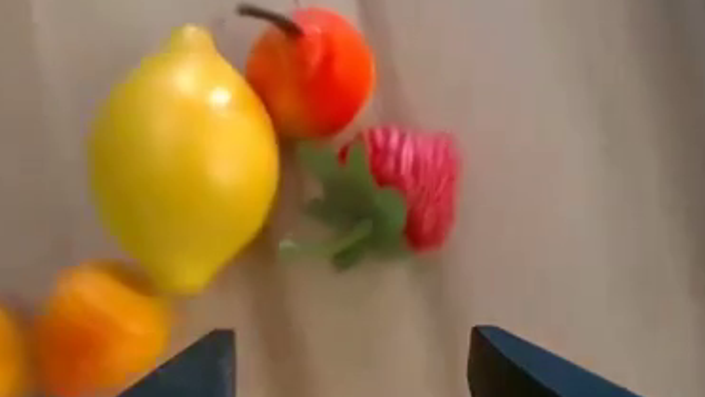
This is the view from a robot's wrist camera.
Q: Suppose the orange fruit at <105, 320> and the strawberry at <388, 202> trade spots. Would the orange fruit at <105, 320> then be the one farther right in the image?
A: yes
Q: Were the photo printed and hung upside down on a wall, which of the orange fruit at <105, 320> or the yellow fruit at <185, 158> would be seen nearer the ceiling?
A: the orange fruit
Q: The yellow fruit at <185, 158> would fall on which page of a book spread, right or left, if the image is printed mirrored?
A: right
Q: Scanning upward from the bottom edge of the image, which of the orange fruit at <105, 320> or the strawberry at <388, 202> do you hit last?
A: the strawberry
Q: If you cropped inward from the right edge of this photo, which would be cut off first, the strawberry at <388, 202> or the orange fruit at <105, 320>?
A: the strawberry
